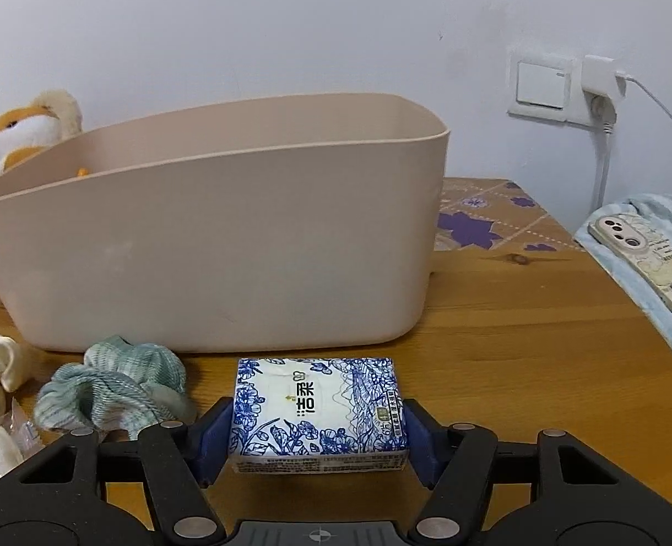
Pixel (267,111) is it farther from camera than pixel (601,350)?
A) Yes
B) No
A
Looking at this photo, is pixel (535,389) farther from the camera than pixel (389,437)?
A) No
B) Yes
B
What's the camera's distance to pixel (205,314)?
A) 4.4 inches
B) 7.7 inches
B
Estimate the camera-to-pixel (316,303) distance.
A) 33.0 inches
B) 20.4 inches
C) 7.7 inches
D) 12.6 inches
C
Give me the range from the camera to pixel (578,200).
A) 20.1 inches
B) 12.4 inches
A
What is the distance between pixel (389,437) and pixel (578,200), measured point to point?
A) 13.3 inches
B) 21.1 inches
B
